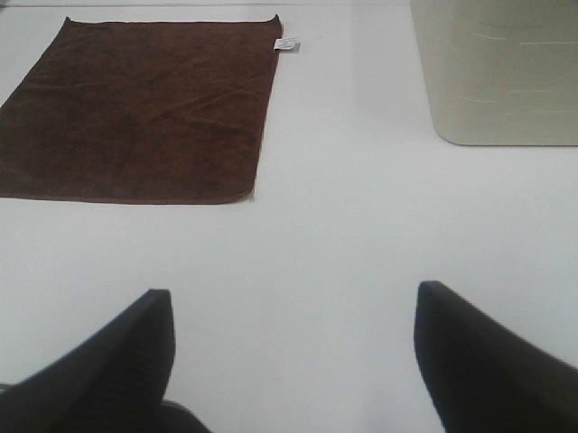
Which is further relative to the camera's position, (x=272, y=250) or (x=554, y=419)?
(x=272, y=250)

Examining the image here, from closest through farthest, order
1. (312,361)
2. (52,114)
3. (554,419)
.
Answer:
(554,419)
(312,361)
(52,114)

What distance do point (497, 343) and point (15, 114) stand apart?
60.0cm

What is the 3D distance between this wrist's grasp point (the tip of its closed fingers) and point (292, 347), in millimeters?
247

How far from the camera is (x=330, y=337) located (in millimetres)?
356

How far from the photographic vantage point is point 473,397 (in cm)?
8.9

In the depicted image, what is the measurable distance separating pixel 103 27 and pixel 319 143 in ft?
1.285

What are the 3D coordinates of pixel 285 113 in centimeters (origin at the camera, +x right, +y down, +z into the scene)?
(-0.4, -10.3, 53.0)

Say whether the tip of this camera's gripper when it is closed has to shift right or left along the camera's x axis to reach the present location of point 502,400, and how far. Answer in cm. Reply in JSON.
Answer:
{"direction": "right", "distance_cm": 3.6}

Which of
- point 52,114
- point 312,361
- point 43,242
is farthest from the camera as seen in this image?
point 52,114

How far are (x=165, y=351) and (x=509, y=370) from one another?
7.7cm

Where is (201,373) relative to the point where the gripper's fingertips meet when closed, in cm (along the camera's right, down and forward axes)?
(-6.6, 9.9, 22.4)

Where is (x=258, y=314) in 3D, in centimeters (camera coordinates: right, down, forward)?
(-2.5, 9.3, 37.2)

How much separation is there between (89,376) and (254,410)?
27.6cm

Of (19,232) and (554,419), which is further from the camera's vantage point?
(19,232)

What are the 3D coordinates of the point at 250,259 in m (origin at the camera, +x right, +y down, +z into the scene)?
(-0.035, 0.052, 0.406)

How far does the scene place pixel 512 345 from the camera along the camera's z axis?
85 mm

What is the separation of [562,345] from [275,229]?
0.247m

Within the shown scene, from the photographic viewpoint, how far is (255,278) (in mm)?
394

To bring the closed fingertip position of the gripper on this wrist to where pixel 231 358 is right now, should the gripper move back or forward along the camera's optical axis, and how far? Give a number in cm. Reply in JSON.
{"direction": "forward", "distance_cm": 23.0}

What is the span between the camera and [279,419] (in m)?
0.321

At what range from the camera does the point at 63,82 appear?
579 millimetres

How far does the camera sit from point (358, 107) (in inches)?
20.90

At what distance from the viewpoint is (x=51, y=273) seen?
407 millimetres

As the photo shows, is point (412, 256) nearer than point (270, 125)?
Yes

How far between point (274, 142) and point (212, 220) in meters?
0.120

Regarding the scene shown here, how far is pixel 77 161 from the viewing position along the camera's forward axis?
490 millimetres
